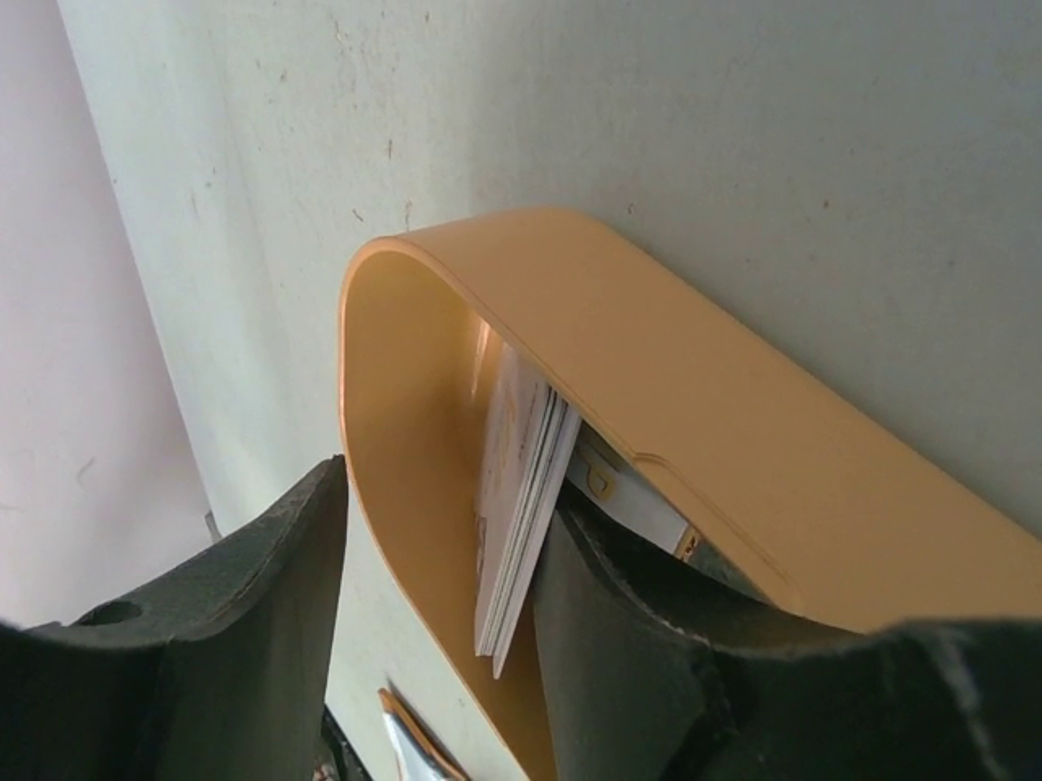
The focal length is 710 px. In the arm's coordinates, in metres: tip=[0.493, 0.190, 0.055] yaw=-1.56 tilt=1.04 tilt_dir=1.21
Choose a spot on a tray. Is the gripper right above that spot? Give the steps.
Tray: pixel (756, 441)
Where the gripper would land: (499, 444)
Error right in the picture ≈ 0.058 m
Error up in the picture ≈ 0.039 m
Picture right, in the arm's axes = (cos(yaw), sin(yaw)) = (cos(-1.56), sin(-1.56)) = (0.011, -1.000)
Picture up, in the arm's axes = (-sin(yaw), cos(yaw)) = (1.000, 0.011)
Move = error right × picture right + error up × picture up = 0.058 × (0.011, -1.000) + 0.039 × (1.000, 0.011) = (0.040, -0.058) m
New position = tip + move = (0.493, 0.190) + (0.040, -0.058) = (0.533, 0.132) m
Distance to move = √(0.040² + (-0.058)²) = 0.070 m
Lined up (within 0.02 m)? 0.070 ≥ 0.02, so no
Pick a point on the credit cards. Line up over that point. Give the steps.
Credit cards: pixel (523, 472)
Where the gripper would land: (499, 444)
Error right in the picture ≈ 0.020 m
Error up in the picture ≈ 0.011 m (measured in the arm's xy plane; from this camera angle, the point appears below the landing spot)
Picture right, in the arm's axes = (cos(yaw), sin(yaw)) = (cos(-1.56), sin(-1.56)) = (0.011, -1.000)
Picture up, in the arm's axes = (-sin(yaw), cos(yaw)) = (1.000, 0.011)
Move = error right × picture right + error up × picture up = 0.020 × (0.011, -1.000) + 0.011 × (1.000, 0.011) = (0.011, -0.020) m
New position = tip + move = (0.493, 0.190) + (0.011, -0.020) = (0.504, 0.170) m
Distance to move = √(0.011² + (-0.020)²) = 0.023 m
Lined up before moving (within 0.02 m)? 0.023 ≥ 0.02, so no
